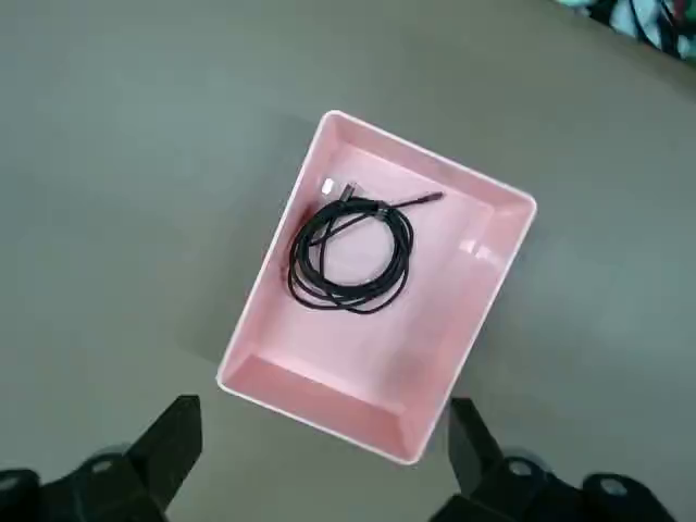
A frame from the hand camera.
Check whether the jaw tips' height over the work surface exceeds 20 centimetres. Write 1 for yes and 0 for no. 1
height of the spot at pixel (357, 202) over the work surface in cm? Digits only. 1.9
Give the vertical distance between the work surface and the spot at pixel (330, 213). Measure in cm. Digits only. 2.4
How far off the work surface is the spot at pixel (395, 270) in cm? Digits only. 1.8
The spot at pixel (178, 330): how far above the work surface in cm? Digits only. 0.0
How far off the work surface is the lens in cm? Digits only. 54.0
